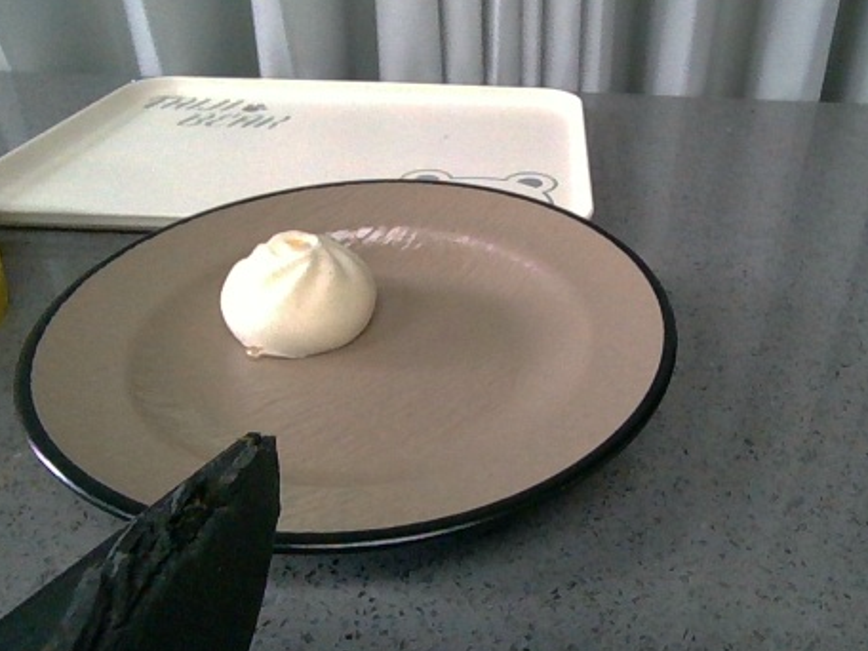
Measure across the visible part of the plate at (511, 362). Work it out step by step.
Physical size ~ 21.0 cm
Edge pixels: (20, 402), (674, 329)
Size in pixels = sqrt((674 - 20)**2 + (402 - 329)**2) = 658 px
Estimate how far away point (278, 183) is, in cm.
49.3
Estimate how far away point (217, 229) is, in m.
0.333
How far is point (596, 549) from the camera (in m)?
0.243
